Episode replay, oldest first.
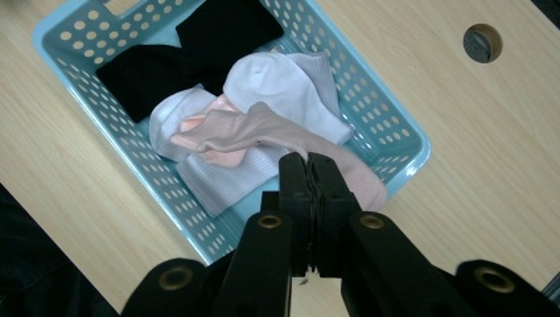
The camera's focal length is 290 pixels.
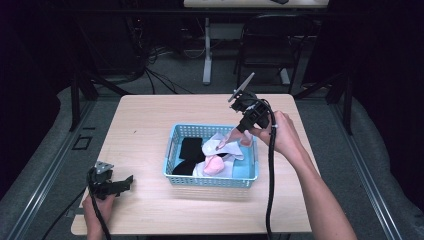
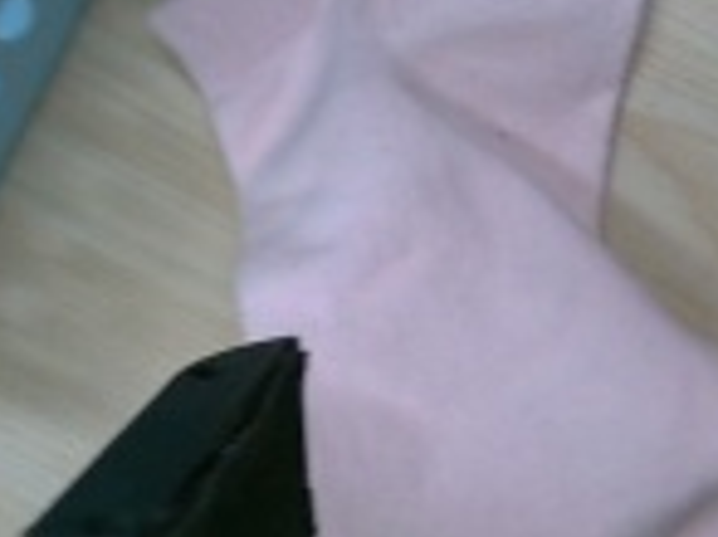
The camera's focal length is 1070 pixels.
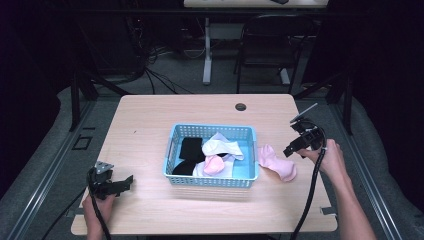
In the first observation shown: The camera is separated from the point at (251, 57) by 11.3 in.
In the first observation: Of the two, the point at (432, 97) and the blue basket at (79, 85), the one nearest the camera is the blue basket at (79, 85).
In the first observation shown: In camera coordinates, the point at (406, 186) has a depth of 12.9 in.
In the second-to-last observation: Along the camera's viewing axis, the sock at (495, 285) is 7.3 in out.
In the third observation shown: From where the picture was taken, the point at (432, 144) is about 7.6 in away.
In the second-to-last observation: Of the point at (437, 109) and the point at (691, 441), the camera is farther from the point at (437, 109).
